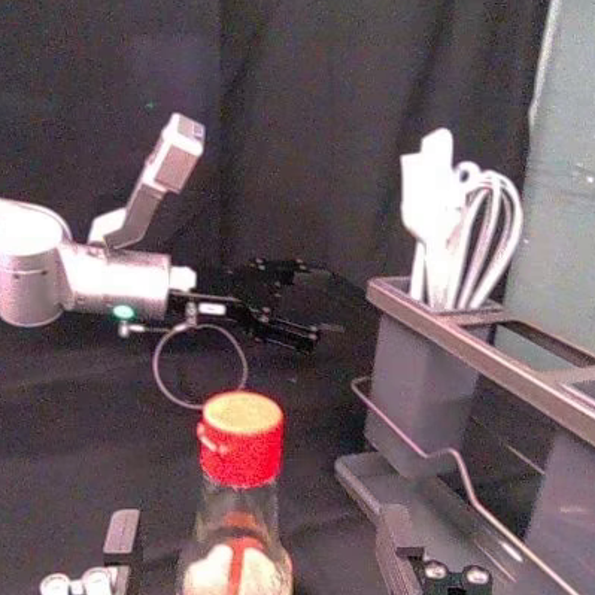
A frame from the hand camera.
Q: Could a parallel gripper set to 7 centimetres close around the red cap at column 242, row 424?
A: Yes
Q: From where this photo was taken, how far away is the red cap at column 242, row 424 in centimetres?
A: 21
